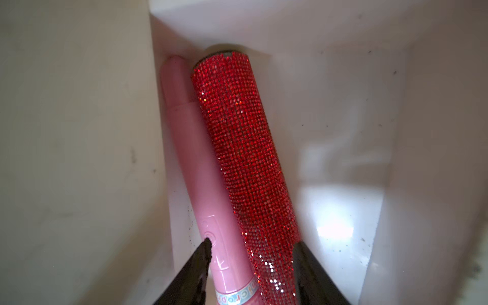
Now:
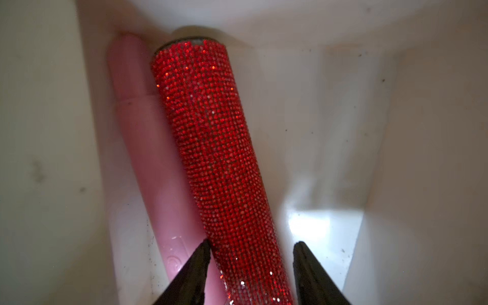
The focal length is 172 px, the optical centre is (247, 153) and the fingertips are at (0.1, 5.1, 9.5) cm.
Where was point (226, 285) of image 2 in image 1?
[252, 263]
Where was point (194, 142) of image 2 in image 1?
[223, 136]
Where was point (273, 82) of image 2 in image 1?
[290, 84]
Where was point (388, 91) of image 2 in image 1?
[399, 83]
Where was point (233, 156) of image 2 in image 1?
[254, 146]
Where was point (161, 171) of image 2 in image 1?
[199, 162]
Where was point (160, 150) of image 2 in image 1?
[197, 145]
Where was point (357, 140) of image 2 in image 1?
[370, 130]
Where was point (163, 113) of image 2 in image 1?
[200, 116]
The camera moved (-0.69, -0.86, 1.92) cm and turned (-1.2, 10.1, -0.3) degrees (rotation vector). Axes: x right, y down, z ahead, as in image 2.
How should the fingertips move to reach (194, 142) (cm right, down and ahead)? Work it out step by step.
In image 1: (223, 136)
Lens distortion: small, but non-square pixels can throw off triangulation
Estimated depth ≈ 8.7 cm
Right of the camera = (x - centre x) × depth / focal length = (194 - 247) × 8.7 / 172 = -2.7 cm
Down from the camera = (y - centre y) × depth / focal length = (142 - 153) × 8.7 / 172 = -0.6 cm
From the fingertips = (right, down, depth) - fingertips = (-2.7, -0.6, 8.7) - (0.1, 5.1, 9.5) = (-2.8, -5.7, -0.8) cm
Would the fingertips close on that exact spot? no
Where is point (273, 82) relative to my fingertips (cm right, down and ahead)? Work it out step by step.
In image 1: (290, 84)
Lens distortion: small
With the camera's turn undone = (290, 84) rotated by (1.2, -10.1, 0.3) degrees = (259, 82)
Shift in x = 259 - 273 = -14 px
Pixels from centre = 259 - 247 = 12 px
Depth = (focal length × move right - pixels from centre × move ahead) / shift = (172 × (-0.69) - 12 × 1.92) / (-14) = (-118.68 - 23.04) / (-14) = -141.72 / (-14) = 10.1 cm
Right of the camera ≈ 1.5 cm
Down from the camera ≈ -3.9 cm
From the fingertips = (right, down, depth) - fingertips = (1.5, -3.9, 10.1) - (0.1, 5.1, 9.5) = (1.4, -9.0, 0.6) cm
Would the fingertips close on that exact spot? no
